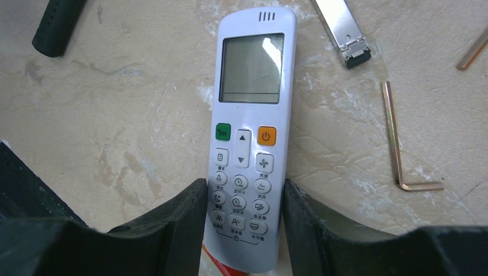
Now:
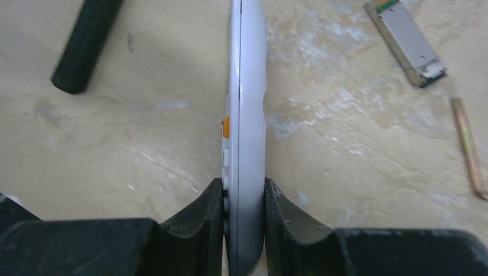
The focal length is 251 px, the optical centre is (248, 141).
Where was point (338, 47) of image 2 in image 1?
hidden
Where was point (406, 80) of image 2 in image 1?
[337, 60]
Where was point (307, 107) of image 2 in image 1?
hidden
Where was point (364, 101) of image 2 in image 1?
[294, 79]
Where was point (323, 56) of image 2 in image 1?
hidden
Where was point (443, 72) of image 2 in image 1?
[367, 52]
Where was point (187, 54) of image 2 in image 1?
[144, 26]
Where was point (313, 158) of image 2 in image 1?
hidden
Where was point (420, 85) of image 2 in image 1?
[347, 66]
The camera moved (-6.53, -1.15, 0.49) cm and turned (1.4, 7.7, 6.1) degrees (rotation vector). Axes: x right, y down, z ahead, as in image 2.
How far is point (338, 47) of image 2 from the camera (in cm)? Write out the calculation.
In image 1: hidden, so can't triangulate
Depth: about 14.8 cm
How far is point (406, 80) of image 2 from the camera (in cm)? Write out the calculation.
In image 1: (337, 60)
Lens distortion: small
Corrected for the turn = (337, 60) rotated by (-1.4, -7.7, -6.1) degrees = (292, 63)
Shift in x = 292 - 406 = -114 px
Pixels from centre = 292 - 248 = 44 px
Depth = (focal length * move right - pixels from centre * move ahead) / shift = (251 * (-6.53) - 44 * 0.49) / (-114) = (-1639.03 - 21.56) / (-114) = -1660.59 / (-114) = 14.6 cm
